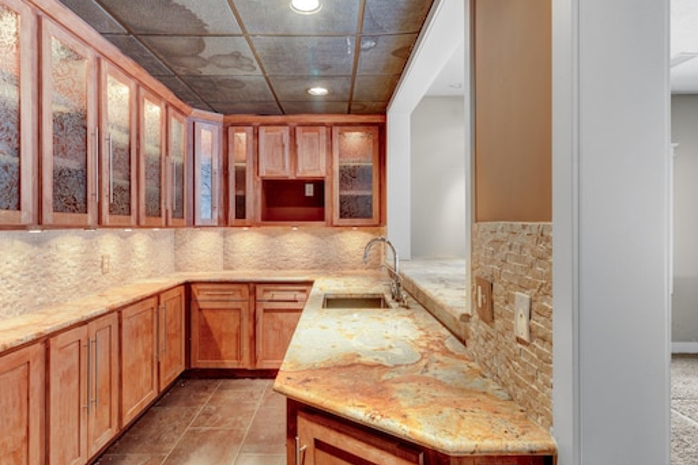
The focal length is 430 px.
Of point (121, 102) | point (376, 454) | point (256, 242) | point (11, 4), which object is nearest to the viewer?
point (376, 454)

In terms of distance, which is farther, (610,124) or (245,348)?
(245,348)

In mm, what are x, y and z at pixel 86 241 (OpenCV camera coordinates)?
(-1867, 63, 2937)

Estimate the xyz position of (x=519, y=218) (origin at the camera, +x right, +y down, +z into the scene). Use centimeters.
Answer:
(47, -4, 119)

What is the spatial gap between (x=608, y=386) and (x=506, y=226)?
0.50m

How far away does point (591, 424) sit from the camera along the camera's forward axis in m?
0.87

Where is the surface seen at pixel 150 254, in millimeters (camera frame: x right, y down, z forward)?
(-1879, 212, 3929)

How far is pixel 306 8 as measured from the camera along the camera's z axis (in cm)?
220

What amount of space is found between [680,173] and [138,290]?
5489mm

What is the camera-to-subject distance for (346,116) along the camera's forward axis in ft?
14.2

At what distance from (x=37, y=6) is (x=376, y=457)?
2406 millimetres

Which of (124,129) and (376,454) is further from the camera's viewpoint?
(124,129)

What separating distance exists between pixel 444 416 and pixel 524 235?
50 centimetres

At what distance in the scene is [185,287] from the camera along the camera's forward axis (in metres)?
3.85

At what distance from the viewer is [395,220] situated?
4.07 meters

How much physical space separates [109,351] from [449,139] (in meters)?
3.66

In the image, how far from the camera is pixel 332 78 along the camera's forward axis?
3.24m

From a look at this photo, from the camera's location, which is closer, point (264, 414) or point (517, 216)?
point (517, 216)

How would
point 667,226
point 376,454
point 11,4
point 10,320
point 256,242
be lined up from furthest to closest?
point 256,242, point 10,320, point 11,4, point 376,454, point 667,226

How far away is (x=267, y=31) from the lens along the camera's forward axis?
8.08ft

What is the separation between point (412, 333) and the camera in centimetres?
190

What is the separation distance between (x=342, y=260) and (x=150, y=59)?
8.65 ft

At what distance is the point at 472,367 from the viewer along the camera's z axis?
144 centimetres
